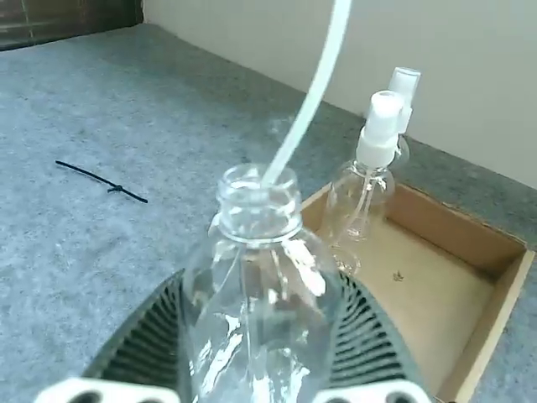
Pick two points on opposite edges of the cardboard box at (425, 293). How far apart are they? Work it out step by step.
Real size ≈ 10.8 cm
Endpoints: (362, 262), (501, 330)
Size in pixels = √((501 - 362)² + (330 - 262)²) = 155 px
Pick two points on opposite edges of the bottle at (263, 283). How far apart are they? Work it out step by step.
Real size ≈ 4.4 cm
Endpoints: (182, 283), (340, 283)
Size in pixels = 340 - 182 = 158 px
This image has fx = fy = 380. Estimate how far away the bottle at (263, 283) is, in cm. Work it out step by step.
Distance = focal length × real size / size in pixels = 380 × 4.4 / 158 = 10.6 cm
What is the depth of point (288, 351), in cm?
10.0
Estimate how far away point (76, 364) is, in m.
0.225
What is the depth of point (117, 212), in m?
0.324
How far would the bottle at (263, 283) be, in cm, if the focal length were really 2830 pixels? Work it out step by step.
Distance = focal length × real size / size in pixels = 2830 × 4.4 / 158 = 78.8 cm
